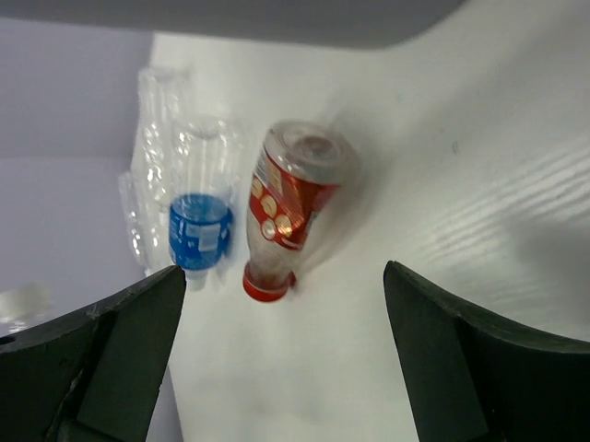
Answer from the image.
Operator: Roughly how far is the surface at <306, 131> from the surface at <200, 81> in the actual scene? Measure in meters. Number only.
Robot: 0.336
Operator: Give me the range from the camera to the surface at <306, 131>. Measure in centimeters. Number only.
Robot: 21.6
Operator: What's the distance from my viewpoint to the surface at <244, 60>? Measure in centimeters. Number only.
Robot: 36.7
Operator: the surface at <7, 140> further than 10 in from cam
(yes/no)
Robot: Yes.
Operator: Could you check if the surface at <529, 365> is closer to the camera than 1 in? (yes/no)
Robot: No.
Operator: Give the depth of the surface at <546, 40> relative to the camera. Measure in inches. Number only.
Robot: 5.4
